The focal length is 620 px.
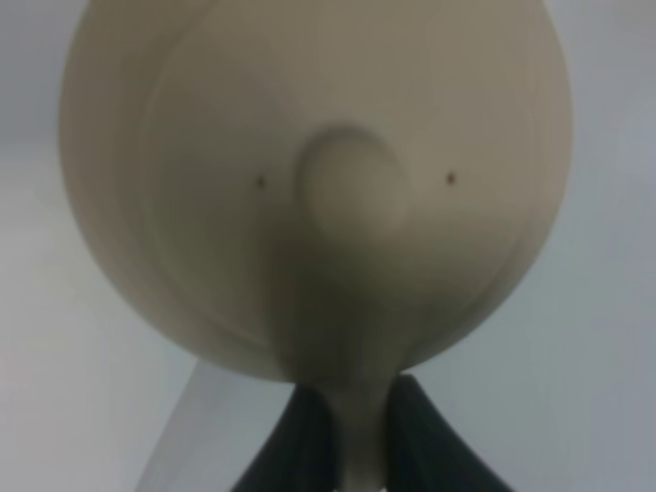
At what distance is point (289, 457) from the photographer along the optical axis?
0.088 m

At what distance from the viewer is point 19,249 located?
0.201 m

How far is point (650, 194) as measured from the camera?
0.219 m

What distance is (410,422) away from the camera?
97 mm

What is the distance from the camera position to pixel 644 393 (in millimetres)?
259

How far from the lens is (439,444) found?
0.090m

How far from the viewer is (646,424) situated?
265 mm

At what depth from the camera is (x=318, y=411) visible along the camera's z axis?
0.101 metres

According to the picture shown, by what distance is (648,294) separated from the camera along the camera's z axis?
239 millimetres
